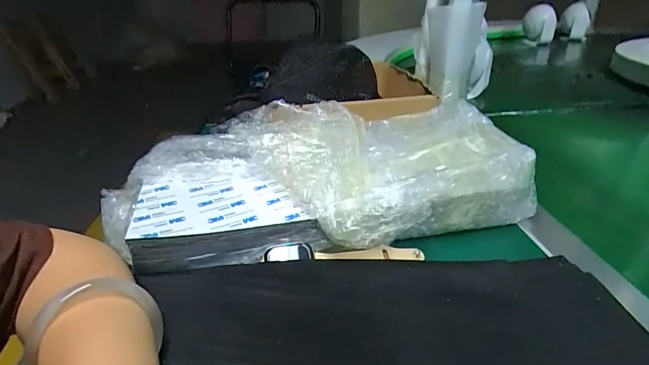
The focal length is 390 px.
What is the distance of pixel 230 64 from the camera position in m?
0.375

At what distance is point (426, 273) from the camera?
0.304 m

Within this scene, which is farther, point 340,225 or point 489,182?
point 489,182

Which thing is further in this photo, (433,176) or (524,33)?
(524,33)

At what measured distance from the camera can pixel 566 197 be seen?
73.7 centimetres

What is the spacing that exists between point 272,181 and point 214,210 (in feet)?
0.192

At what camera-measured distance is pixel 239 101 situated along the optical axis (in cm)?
42.9

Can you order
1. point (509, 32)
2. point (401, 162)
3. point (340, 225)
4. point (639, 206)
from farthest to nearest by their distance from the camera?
point (509, 32) → point (639, 206) → point (401, 162) → point (340, 225)

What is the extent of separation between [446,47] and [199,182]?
1.133 feet

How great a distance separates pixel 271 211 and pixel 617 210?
70.9 centimetres

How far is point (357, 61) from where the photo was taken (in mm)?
442

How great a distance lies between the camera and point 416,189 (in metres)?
0.312

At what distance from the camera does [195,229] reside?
0.985 feet

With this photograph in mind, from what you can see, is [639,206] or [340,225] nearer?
[340,225]

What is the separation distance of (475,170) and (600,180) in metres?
0.547

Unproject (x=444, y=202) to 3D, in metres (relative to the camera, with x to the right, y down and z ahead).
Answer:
(0.102, 0.017, 0.325)

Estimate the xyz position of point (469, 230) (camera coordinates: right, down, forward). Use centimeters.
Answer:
(13.0, 4.3, 34.5)

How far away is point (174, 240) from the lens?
293 millimetres

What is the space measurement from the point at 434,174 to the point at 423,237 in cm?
6.4

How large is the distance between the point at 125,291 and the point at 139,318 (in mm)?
17

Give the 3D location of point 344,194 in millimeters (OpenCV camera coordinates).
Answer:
(16, 10, 314)

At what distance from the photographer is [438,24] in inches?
19.39

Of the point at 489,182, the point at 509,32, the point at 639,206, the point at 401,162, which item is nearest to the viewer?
the point at 489,182
